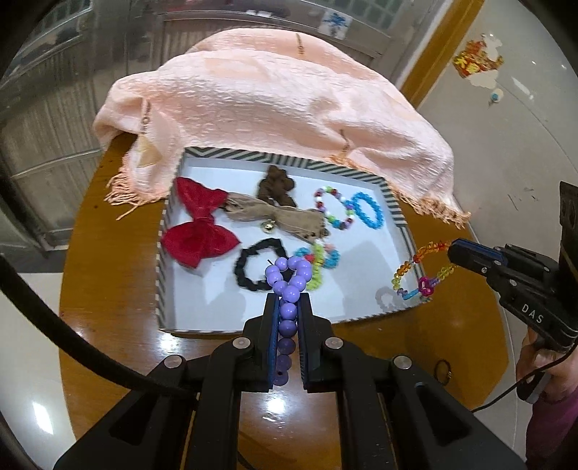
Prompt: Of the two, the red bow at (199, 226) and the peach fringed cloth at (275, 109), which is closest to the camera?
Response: the red bow

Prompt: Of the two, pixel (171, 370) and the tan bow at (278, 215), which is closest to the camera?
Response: pixel (171, 370)

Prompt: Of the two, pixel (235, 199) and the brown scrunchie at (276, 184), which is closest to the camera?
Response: pixel (235, 199)

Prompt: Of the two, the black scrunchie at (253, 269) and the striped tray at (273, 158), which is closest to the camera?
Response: the black scrunchie

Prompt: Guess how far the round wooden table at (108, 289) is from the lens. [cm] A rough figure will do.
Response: 18 cm

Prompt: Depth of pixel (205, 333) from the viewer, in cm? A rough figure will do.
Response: 17 cm

